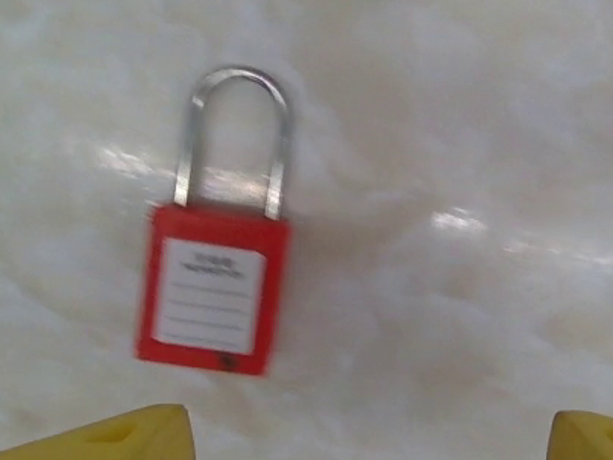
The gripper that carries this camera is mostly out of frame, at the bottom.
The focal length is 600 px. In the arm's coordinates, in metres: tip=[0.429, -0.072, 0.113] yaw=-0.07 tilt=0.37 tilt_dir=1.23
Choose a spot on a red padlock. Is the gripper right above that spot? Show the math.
Red padlock: at (213, 299)
Going straight down, the gripper lands at: (339, 295)
Offset right in the picture ≈ -0.037 m
Offset up in the picture ≈ 0.003 m
Picture right, in the arm's axes = (cos(yaw), sin(yaw)) = (cos(-0.07), sin(-0.07)) = (0.998, -0.070)
Picture up, in the arm's axes = (-sin(yaw), cos(yaw)) = (0.070, 0.998)
Move = offset right × picture right + offset up × picture up = -0.037 × (0.998, -0.070) + 0.003 × (0.070, 0.998) = (-0.037, 0.006) m
Target = tip + move = (0.429, -0.072) + (-0.037, 0.006) = (0.392, -0.066) m
Distance to move = √((-0.037)² + 0.006²) = 0.037 m
Lined up (within 0.02 m)? 0.037 ≥ 0.02, so no
